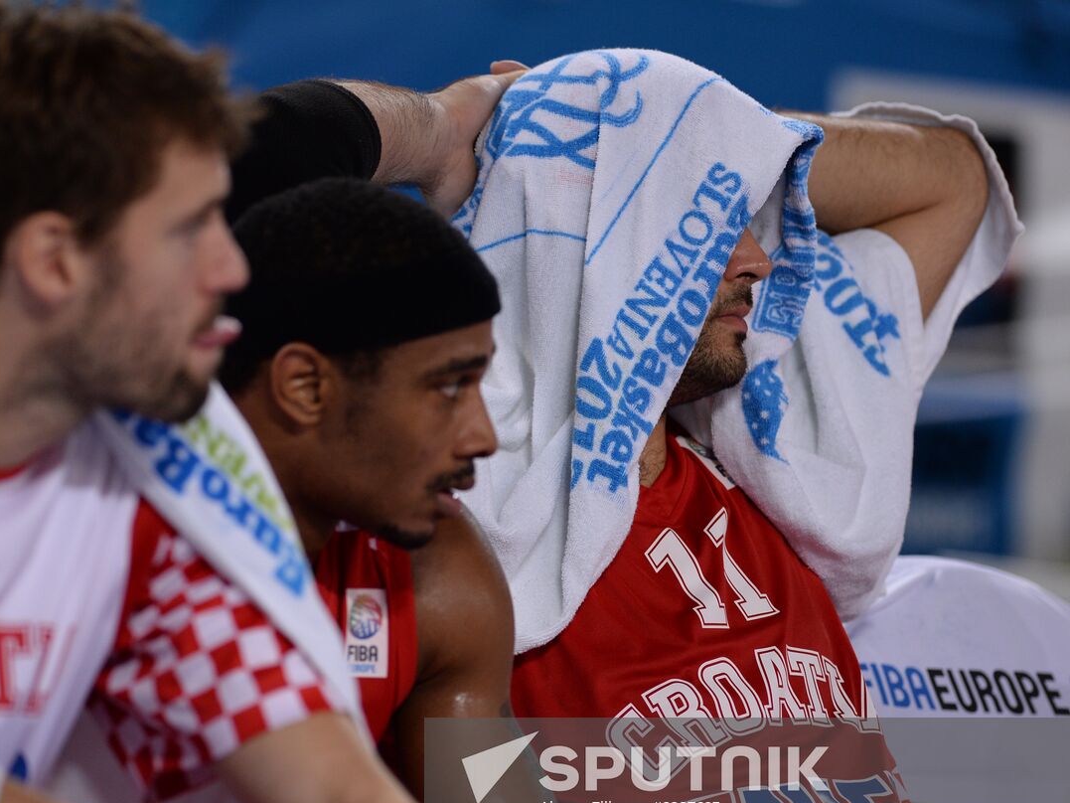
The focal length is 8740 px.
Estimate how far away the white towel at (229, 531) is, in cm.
594.3
